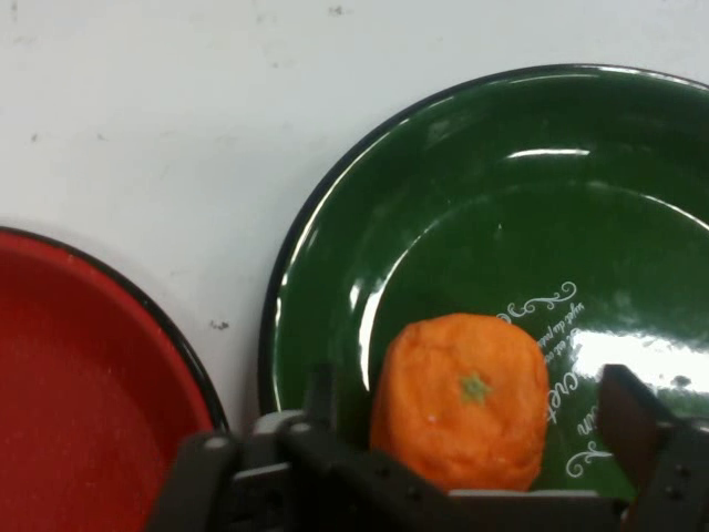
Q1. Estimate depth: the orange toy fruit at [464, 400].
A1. 7.8 in

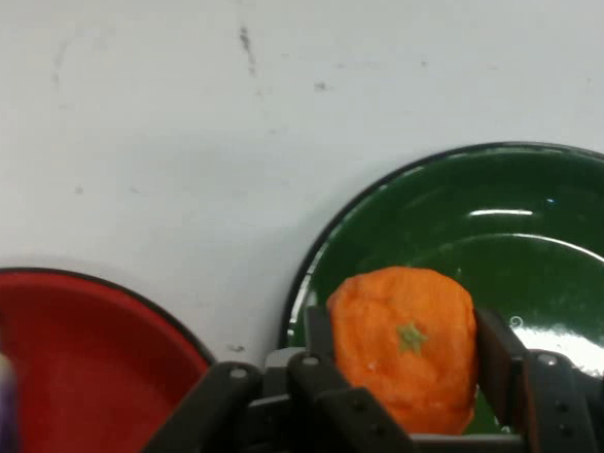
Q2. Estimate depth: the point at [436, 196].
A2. 12.0 in

